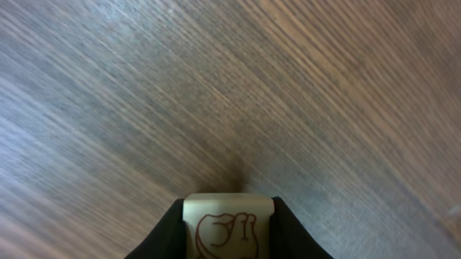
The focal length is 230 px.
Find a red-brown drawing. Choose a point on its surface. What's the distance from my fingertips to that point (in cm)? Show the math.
Where the fingertips would meet: pixel (229, 212), depth ≈ 9.5 cm
Red-brown drawing: pixel (227, 242), depth ≈ 7.9 cm
Ahead = object depth - fingertip depth = 7.9 - 9.5 = -1.6 cm
Right of the fingertips ≈ 0.0 cm
Down from the fingertips ≈ 0.5 cm
Total distance = sqrt(ahead^2 + right^2 + down^2) = sqrt((-1.6)^2 + 0.0^2 + 0.5^2) = 1.7 cm
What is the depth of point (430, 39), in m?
0.117
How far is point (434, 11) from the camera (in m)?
0.115
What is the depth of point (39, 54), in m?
0.092
